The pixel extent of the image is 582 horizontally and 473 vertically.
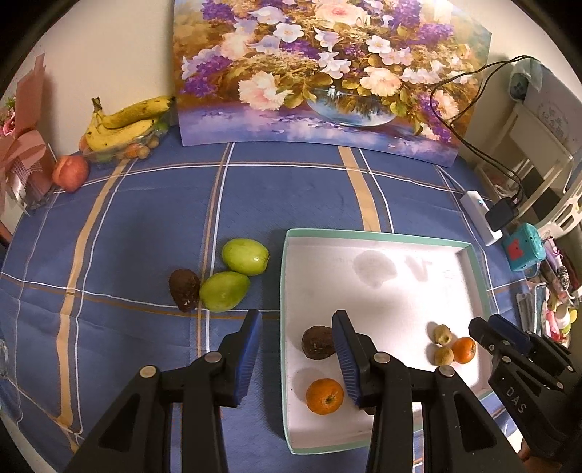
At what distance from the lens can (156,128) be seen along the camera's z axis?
0.994 feet

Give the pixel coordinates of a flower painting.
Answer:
[320,73]

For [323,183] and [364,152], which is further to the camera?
[364,152]

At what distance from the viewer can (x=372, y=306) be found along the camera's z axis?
238 millimetres

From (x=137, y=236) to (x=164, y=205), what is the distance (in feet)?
0.19

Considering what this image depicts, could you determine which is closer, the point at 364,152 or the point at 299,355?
the point at 299,355

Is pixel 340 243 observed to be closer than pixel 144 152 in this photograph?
Yes

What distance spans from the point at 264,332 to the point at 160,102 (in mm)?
400

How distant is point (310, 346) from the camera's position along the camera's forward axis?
19.0 cm

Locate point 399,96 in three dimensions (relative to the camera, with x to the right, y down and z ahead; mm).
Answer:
(187, -283, 292)

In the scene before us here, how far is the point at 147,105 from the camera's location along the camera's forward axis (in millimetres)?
261

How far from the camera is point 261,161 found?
328 millimetres

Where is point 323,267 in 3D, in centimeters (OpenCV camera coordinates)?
(3.3, 1.3, 25.3)

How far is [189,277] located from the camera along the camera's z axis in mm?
208

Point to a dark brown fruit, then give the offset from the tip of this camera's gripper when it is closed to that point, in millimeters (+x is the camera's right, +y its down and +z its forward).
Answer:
(318, 342), offset (22, 43, 59)

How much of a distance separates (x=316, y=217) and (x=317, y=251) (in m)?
0.05

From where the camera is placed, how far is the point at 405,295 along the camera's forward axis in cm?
24.8

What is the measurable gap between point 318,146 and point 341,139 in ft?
0.15

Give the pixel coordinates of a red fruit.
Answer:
(71, 173)

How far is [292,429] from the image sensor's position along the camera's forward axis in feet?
0.56
